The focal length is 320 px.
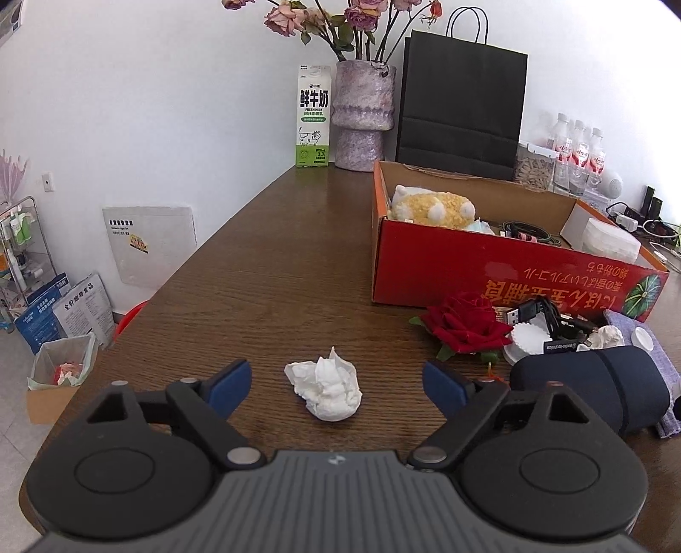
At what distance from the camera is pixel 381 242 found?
22.0cm

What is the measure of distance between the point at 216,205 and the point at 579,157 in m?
0.98

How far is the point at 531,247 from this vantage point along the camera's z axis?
202 mm

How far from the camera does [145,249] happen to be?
0.96m

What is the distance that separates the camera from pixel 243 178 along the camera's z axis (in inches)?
31.21

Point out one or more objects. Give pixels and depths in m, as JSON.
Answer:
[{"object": "tabletop", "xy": [277, 277], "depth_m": 0.281}, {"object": "white wall", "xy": [149, 106], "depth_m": 0.697}]

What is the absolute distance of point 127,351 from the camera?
0.621ft

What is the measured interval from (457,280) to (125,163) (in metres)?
1.03

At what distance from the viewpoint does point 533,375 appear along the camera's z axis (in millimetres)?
156

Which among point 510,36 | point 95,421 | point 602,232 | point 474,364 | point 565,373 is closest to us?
point 95,421

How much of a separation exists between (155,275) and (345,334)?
102.9cm

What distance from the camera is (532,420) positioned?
2.61 inches

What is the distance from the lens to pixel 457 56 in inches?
19.03

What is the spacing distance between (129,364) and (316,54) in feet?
2.40

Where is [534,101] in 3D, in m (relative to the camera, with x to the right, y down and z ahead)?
(0.476, -0.443, 0.565)

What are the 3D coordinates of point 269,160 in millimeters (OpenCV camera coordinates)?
(-174, -316, 756)

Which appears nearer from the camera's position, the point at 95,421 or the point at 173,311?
the point at 95,421

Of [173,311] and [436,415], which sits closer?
[436,415]
